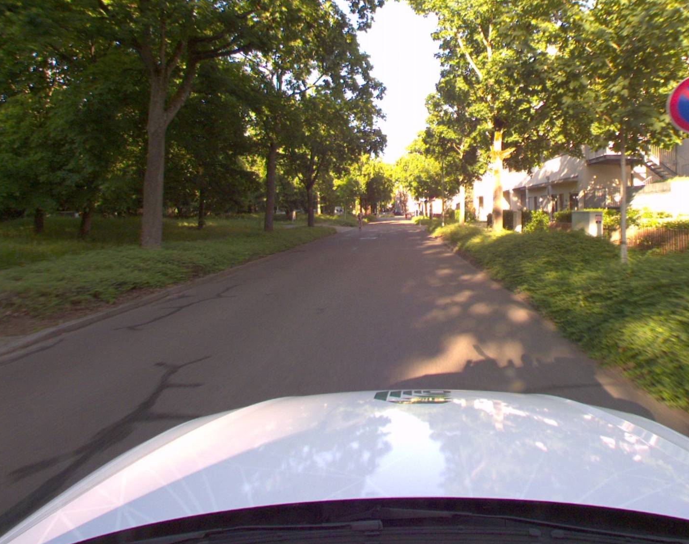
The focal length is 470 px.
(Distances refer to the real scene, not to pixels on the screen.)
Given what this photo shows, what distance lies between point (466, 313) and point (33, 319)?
6.27 metres

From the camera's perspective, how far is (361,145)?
98.3 ft

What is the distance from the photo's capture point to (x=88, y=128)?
51.1 ft

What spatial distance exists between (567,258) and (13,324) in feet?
30.2

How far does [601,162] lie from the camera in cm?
2620

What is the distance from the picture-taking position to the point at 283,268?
1395cm

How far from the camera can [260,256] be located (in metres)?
17.0

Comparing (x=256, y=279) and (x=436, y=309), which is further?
(x=256, y=279)

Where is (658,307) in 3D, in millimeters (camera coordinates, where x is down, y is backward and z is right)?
(357, -4314, 3092)

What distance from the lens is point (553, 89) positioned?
762 centimetres

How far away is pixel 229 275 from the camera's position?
12.9 metres

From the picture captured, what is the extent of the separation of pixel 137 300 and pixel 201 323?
2771 mm

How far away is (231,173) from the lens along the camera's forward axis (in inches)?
1293

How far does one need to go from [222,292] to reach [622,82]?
8330 millimetres

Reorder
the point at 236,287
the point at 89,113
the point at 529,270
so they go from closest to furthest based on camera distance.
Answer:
the point at 529,270
the point at 236,287
the point at 89,113

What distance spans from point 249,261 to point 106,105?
707 centimetres

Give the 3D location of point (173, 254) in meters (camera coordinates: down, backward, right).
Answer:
(-0.46, -11.64, -3.90)

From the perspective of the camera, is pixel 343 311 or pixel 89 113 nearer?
pixel 343 311

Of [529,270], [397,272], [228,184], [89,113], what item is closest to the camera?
[529,270]

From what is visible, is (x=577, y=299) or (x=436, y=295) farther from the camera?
(x=436, y=295)

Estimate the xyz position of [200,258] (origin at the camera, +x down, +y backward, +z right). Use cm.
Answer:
(-40, -1250, -352)

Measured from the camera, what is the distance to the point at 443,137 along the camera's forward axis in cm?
2744

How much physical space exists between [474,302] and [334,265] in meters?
6.40
